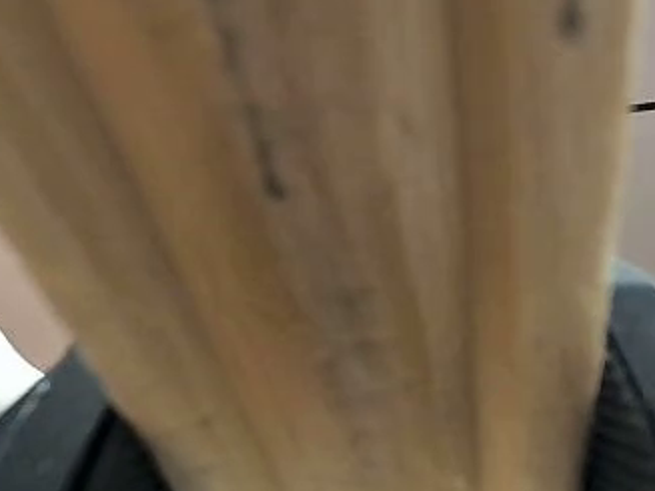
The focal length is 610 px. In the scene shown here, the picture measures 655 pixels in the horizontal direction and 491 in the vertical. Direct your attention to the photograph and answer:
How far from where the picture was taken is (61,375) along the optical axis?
7.3 centimetres

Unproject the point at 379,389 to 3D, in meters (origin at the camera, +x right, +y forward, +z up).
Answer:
(0.005, 0.059, -0.014)

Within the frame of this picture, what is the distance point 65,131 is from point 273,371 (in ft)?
0.092

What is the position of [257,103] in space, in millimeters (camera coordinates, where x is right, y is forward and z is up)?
(-5, 47, 11)

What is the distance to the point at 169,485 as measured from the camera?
0.241 ft

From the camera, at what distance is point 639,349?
6.3 cm

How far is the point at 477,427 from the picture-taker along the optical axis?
0.200 ft

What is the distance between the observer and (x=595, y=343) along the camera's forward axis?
5.8cm

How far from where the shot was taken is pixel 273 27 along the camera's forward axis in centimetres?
4.4

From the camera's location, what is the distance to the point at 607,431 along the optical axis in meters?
0.062

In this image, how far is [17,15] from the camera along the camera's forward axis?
0.151ft

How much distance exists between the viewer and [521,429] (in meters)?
0.061

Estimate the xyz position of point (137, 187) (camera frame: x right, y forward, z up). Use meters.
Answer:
(-0.015, 0.052, 0.005)

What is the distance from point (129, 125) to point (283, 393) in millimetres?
29
